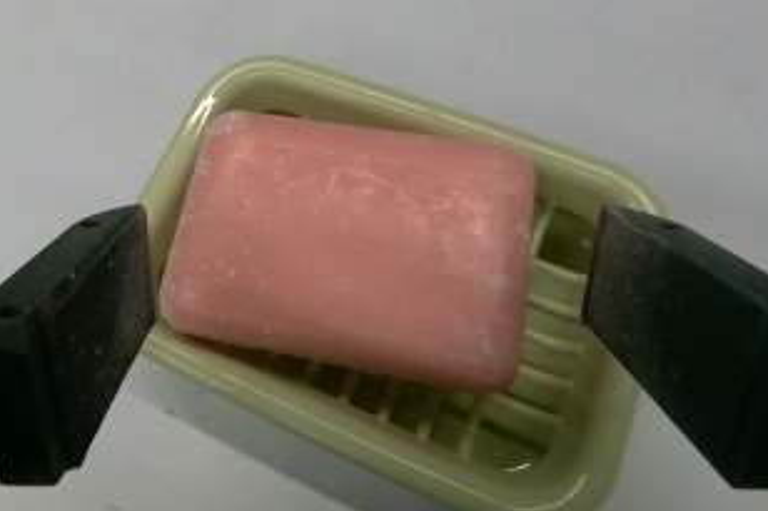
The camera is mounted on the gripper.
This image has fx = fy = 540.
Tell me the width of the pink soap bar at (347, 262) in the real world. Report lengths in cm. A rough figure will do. 5 cm, roughly.
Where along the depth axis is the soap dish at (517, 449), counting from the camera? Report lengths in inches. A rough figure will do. Depth: 5 in.
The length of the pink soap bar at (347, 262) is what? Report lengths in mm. 74 mm.
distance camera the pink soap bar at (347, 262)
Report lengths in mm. Its depth is about 113 mm.
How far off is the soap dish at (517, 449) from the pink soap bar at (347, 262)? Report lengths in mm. They're about 55 mm apart.
